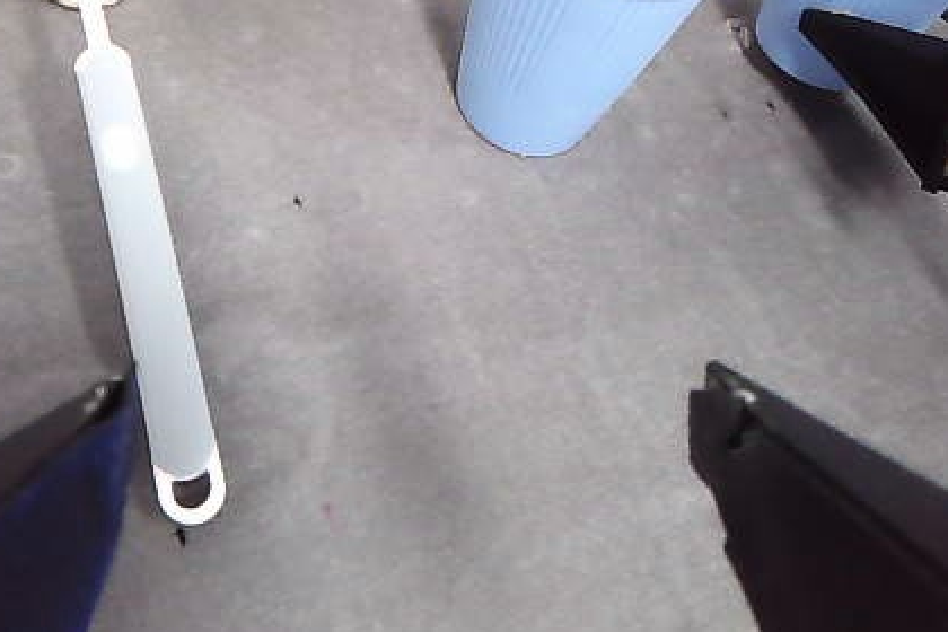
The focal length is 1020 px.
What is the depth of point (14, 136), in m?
0.346
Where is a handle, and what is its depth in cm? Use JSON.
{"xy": [147, 274], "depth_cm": 31.9}
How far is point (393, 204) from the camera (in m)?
0.365
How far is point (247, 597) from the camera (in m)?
0.283
